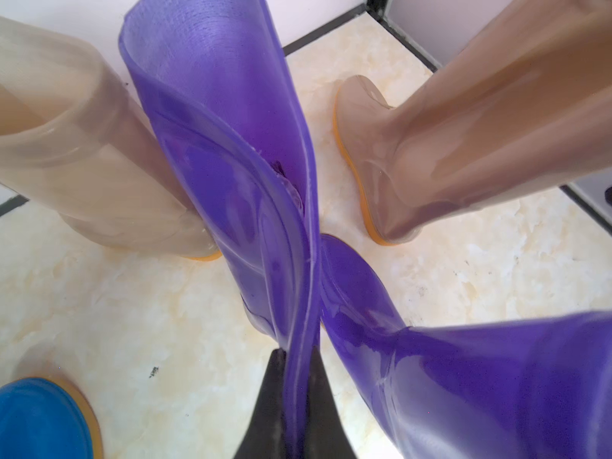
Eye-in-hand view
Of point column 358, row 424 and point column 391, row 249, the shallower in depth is point column 358, row 424.
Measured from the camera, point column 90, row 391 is 28.3 cm away.
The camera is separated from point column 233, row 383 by 29.6 cm.
